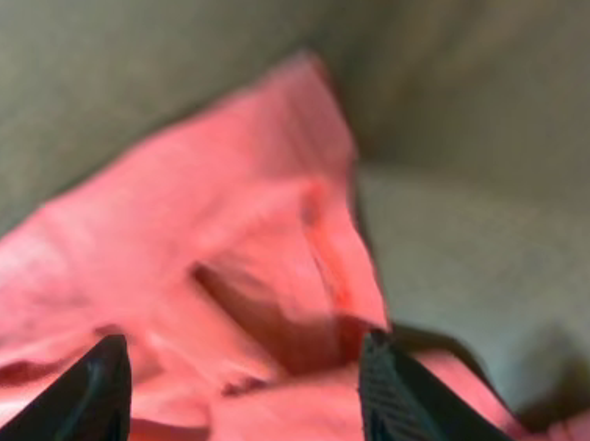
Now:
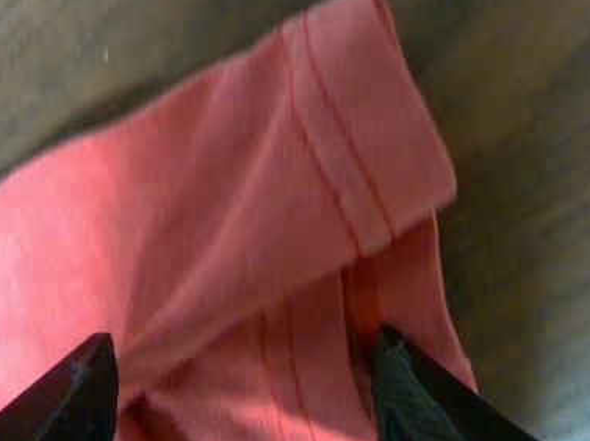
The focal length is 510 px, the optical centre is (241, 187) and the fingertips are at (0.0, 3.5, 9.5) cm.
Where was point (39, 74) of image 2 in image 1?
[139, 102]
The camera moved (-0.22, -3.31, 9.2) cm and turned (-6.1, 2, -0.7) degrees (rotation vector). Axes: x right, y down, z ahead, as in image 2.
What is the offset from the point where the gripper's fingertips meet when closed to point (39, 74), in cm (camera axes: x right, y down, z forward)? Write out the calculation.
In image 1: (139, 102)
Lens distortion: small
Without the rotation = (139, 102) rotated by (6.1, -2, 0.7) degrees = (119, 43)
Shift in x = 119 - 39 = 80 px
Pixels from centre = 119 - 241 = -122 px
Depth = (focal length * move right - pixels from centre * move ahead) / shift = (510 * (-0.22) - (-122) * 9.2) / 80 = (-112.2 - (-1122.4)) / 80 = 1010.2 / 80 = 12.6 cm
Right of the camera = (x - centre x) * depth / focal length = (39 - 241) * 12.6 / 510 = -5.0 cm
Down from the camera = (y - centre y) * depth / focal length = (74 - 187) * 12.6 / 510 = -2.8 cm
From the fingertips = (right, down, depth) - fingertips = (-5.0, -2.8, 12.6) - (0.0, 3.5, 9.5) = (-5.0, -6.3, 3.1) cm
Would the fingertips close on that exact spot? no
